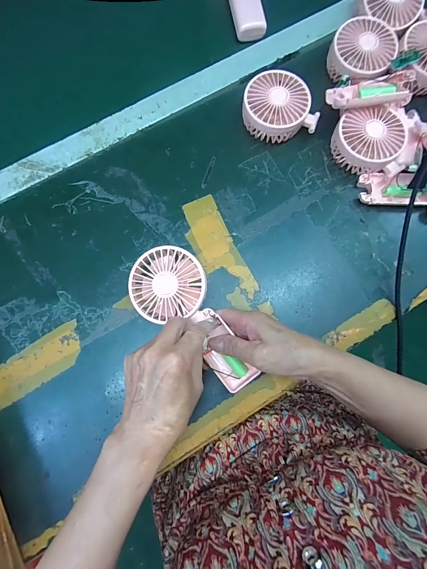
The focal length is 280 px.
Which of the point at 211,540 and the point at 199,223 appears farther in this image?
the point at 199,223

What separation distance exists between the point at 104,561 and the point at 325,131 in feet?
1.76

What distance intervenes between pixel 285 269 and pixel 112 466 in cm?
27.9

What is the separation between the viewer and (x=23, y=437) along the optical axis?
327 mm

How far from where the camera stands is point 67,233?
367mm

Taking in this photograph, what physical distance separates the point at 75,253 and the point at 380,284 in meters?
0.40

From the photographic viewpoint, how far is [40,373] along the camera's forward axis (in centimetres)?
33.4

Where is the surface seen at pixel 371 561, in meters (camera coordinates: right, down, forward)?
(0.101, 0.177, 0.180)

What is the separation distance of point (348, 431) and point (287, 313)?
0.518 ft

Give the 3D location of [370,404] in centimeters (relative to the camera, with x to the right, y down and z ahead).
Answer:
(15.8, 12.0, 28.1)

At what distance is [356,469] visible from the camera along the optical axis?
0.23 metres

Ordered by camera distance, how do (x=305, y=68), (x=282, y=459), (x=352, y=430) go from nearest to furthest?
1. (x=282, y=459)
2. (x=352, y=430)
3. (x=305, y=68)

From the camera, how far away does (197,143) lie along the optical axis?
39.3cm

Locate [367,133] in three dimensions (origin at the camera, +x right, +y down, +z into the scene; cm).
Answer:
(19.8, -19.3, 35.4)

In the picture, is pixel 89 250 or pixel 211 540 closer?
pixel 211 540

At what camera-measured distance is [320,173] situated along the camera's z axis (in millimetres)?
389

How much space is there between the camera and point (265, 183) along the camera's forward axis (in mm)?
387

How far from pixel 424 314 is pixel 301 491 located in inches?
53.21

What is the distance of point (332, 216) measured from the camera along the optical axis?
14.87 inches

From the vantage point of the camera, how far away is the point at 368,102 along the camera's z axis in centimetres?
34.8

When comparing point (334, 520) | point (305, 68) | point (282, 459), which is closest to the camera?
point (334, 520)

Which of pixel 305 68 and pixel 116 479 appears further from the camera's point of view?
pixel 305 68

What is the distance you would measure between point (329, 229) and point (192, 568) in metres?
0.37
